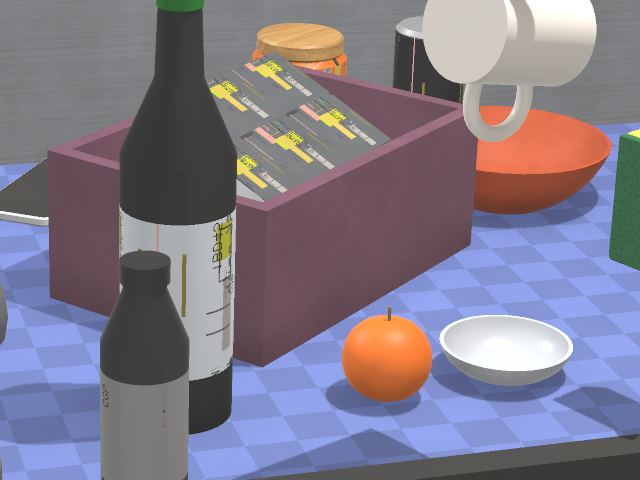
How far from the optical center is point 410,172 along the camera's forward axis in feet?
5.02

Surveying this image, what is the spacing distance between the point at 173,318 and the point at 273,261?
0.796 ft

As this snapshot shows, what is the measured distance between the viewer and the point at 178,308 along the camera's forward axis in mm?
1279

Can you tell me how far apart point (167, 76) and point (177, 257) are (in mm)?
116

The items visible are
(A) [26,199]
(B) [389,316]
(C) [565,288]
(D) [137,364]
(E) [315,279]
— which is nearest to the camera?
(D) [137,364]

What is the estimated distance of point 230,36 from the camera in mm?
2141

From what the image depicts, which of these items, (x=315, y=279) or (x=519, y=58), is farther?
(x=315, y=279)

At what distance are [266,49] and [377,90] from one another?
5.01 inches

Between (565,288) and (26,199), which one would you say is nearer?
(565,288)

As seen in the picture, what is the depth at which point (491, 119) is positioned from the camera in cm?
181.7

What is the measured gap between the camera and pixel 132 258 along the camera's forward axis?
115.4 centimetres

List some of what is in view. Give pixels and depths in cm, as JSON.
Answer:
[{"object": "bowl", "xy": [505, 349], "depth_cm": 144.6}, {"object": "mug", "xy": [507, 50], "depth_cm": 114.9}]

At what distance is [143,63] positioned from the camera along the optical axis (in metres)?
2.12

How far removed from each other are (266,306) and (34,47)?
77.1 cm

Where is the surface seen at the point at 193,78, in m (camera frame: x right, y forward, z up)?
(-0.080, 1.247, 0.102)

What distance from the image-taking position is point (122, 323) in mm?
1151

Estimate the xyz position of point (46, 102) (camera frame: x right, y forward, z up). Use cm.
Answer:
(-29.2, 210.7, 14.7)

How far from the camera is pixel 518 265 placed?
1.61 m
